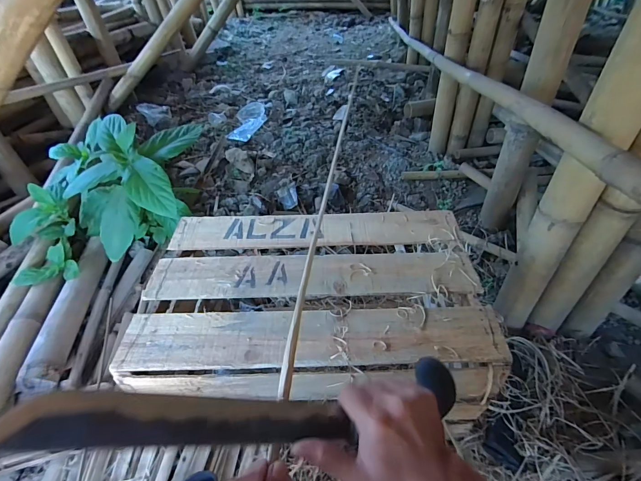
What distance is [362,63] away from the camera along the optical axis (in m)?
2.379

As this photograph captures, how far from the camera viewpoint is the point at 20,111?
139.0 cm

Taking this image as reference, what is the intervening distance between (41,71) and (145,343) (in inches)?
62.04

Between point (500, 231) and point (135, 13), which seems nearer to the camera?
point (500, 231)

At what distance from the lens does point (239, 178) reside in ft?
4.827

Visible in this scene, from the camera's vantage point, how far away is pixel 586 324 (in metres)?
0.845

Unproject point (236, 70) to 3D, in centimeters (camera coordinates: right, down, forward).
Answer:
(-60.1, -122.1, 235.8)

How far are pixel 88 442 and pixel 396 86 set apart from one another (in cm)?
224.3

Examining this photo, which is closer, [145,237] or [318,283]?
[318,283]

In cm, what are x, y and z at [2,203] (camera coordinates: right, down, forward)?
(-124.3, -14.7, 130.9)

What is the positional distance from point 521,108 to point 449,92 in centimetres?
82.5

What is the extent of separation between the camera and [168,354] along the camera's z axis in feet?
1.689

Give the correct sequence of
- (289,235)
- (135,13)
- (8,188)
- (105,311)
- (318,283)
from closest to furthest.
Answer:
(318,283)
(289,235)
(105,311)
(8,188)
(135,13)

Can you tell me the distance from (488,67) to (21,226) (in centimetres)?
171.5

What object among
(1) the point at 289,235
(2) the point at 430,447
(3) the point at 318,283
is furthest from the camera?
(1) the point at 289,235

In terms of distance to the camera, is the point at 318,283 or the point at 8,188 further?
the point at 8,188

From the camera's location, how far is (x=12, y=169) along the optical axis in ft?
4.201

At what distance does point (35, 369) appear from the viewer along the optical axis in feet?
2.413

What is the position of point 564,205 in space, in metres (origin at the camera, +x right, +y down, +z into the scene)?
(0.458, -0.065, 0.617)

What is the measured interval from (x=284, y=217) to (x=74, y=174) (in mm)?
777

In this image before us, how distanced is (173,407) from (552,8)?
1113 mm

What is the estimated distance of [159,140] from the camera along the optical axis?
101.5 cm

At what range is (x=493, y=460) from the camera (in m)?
0.635
